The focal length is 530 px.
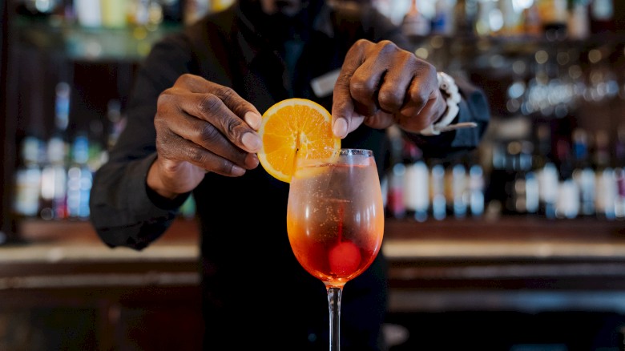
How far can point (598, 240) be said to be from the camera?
8.26ft

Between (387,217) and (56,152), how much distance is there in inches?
63.2

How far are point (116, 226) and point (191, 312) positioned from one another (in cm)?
92

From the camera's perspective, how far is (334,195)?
0.80 m

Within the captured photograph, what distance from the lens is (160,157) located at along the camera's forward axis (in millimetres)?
912

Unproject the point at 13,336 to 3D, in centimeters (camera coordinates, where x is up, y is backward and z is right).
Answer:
(-59, -194, -109)

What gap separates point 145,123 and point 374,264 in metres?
0.67

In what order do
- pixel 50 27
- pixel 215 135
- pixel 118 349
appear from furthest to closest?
pixel 50 27 > pixel 118 349 > pixel 215 135

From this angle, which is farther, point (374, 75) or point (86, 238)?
point (86, 238)

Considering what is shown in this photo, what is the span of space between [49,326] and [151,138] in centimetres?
110

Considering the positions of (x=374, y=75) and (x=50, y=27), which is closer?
(x=374, y=75)

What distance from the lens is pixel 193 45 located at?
1.40 meters

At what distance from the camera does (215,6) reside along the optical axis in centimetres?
251

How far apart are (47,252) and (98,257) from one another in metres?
0.28

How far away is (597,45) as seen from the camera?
2.64m

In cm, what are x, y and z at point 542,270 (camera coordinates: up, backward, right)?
(-37, -207, 90)

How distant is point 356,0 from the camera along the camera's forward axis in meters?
2.54

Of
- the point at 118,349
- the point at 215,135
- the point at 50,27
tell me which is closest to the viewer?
the point at 215,135

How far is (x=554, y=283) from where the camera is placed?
2078 mm

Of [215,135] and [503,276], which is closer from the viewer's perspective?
[215,135]

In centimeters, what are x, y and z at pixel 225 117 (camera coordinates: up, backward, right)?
(8, -76, -13)

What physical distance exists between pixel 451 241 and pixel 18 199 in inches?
78.8

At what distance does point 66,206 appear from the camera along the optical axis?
2.50 meters
